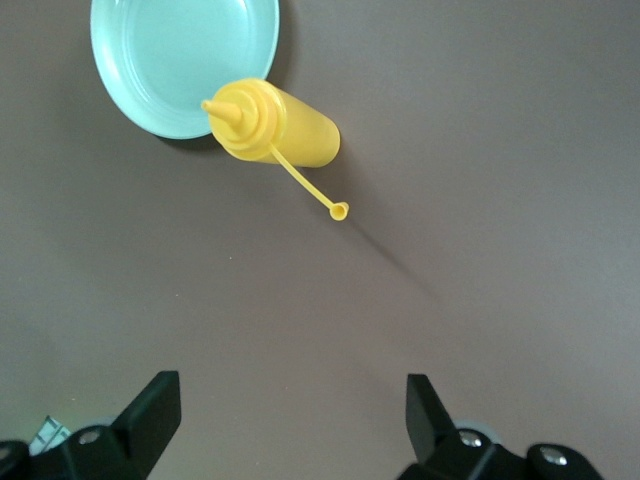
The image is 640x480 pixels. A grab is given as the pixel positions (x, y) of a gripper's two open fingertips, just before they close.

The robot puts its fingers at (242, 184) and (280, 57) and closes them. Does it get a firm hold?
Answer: Yes

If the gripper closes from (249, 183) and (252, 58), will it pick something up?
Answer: Yes

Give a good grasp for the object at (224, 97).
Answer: [[201, 150], [322, 102]]

